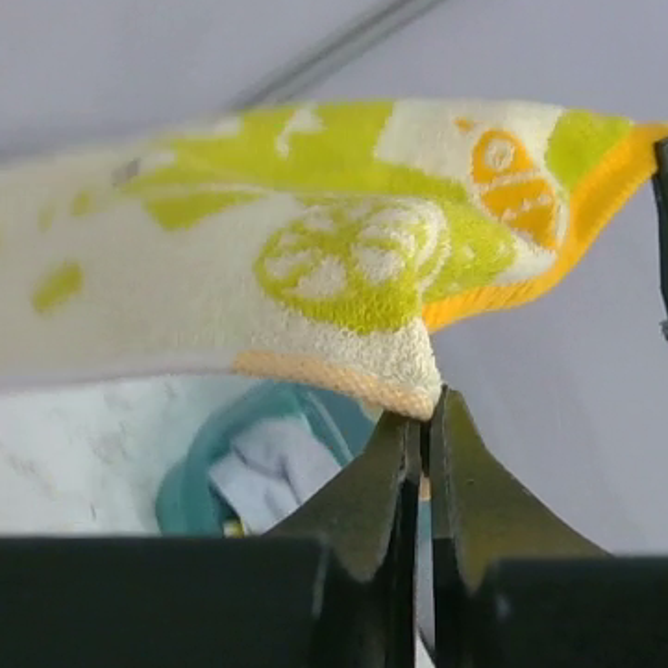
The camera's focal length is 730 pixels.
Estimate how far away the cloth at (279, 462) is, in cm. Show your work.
Real size ~ 10.5 cm
Opposite edges: (227, 502), (314, 436)
Apparent size = sqrt((314 - 227)**2 + (502 - 436)**2) = 109 px
Distance = focal length * real size / apparent size = 730 * 10.5 / 109 = 70.3 cm
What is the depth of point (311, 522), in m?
0.08
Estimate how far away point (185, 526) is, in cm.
59.2
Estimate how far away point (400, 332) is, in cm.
13.4
